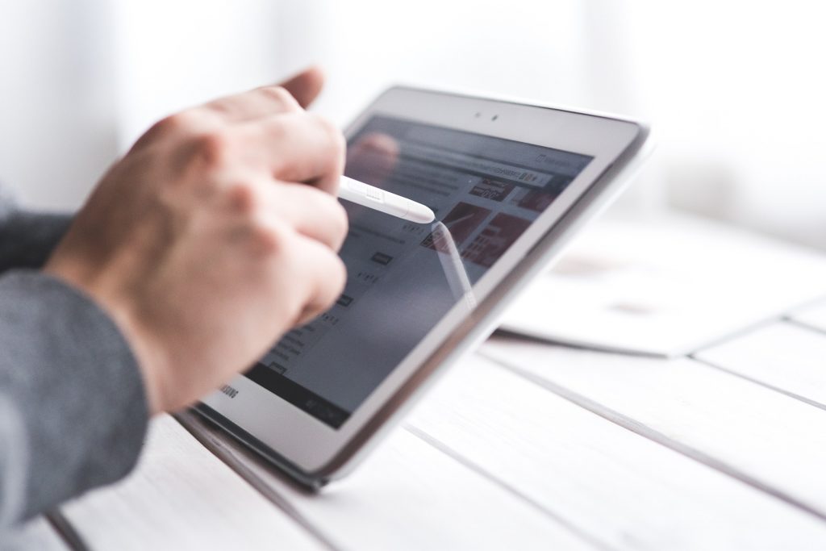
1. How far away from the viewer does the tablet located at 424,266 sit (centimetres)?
49.0 centimetres
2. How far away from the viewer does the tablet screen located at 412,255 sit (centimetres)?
49.9 centimetres
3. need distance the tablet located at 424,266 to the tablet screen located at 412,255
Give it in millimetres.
11 millimetres
